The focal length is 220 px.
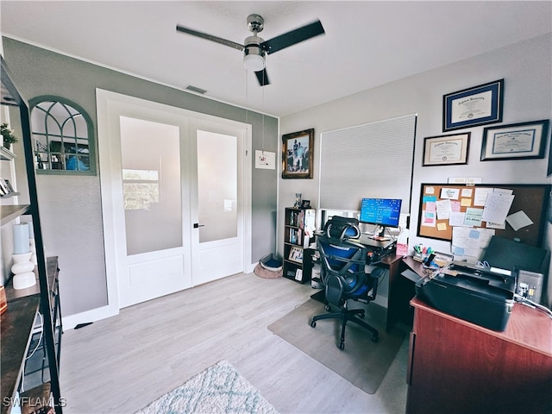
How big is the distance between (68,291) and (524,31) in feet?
14.6

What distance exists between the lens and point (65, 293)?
7.07ft

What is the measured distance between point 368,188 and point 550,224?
146 cm

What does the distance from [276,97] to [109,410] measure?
336 cm

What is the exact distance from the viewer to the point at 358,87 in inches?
104

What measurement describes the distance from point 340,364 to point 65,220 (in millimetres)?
2810

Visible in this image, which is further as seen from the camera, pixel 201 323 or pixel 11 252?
pixel 201 323

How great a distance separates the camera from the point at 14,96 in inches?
34.9

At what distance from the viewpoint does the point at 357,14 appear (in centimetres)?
151

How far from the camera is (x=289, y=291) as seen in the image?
3031 mm

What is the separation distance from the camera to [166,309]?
2.56 meters

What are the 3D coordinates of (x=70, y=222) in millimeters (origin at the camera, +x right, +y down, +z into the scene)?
(-1990, 146, 2141)

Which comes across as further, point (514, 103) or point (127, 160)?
point (127, 160)

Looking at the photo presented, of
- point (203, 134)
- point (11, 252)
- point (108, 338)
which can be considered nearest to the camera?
point (11, 252)

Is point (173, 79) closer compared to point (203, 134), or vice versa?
point (173, 79)

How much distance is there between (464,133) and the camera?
80.3 inches

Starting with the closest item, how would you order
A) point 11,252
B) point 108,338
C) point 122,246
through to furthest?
point 11,252 → point 108,338 → point 122,246

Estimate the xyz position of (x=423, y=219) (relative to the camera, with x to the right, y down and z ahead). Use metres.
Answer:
(1.54, 0.13, 2.30)

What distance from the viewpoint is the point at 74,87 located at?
209cm

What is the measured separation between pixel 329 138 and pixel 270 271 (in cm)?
221

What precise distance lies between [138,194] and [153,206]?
0.21 metres

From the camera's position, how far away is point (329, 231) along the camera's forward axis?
2.18 meters

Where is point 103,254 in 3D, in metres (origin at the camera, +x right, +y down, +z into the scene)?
(-1.82, 0.51, 2.33)
